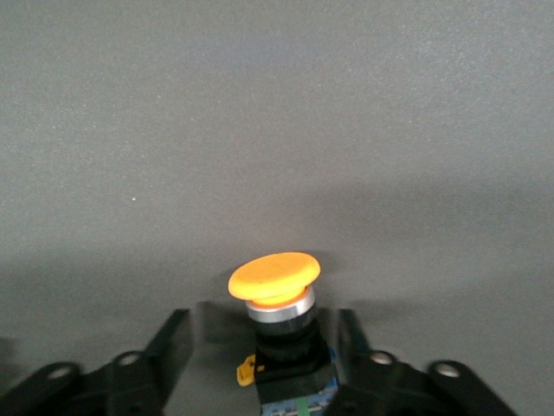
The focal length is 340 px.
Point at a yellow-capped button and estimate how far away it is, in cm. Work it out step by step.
Position in the image: (272, 281)
Edges: (229, 292), (319, 268)
Size in the image = √((319 - 229)² + (292 - 268)²) = 93 px
Actual size ≈ 3.9 cm
Distance from the camera = focal length · actual size / size in the image = 340 · 3.9 / 93 = 14.3 cm
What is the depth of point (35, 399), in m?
0.092
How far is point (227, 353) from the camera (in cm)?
16.4
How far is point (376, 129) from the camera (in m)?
0.154
